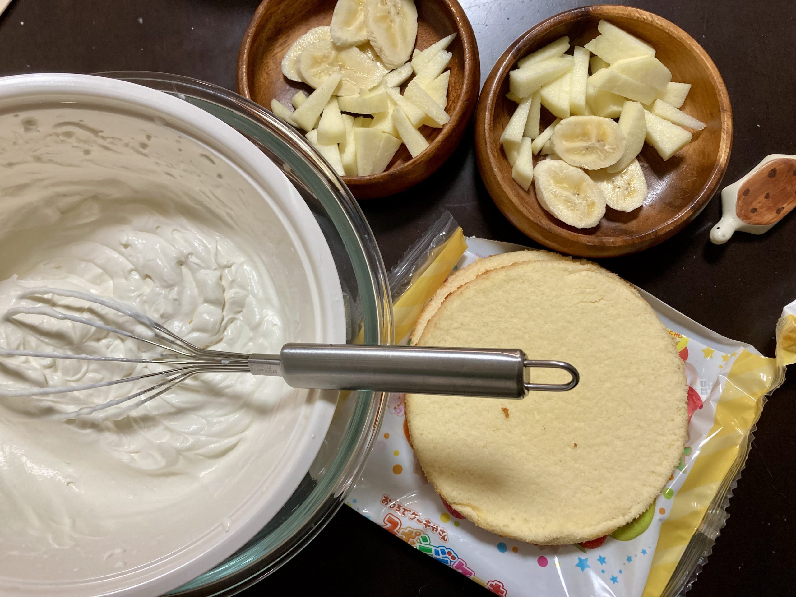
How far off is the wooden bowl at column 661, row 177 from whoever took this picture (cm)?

Depth: 37 cm.

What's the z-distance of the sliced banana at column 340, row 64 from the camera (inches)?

15 in from the camera.

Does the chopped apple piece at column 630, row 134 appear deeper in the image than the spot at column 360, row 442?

Yes

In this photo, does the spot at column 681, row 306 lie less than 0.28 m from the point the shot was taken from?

No

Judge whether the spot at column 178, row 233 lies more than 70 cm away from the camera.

No

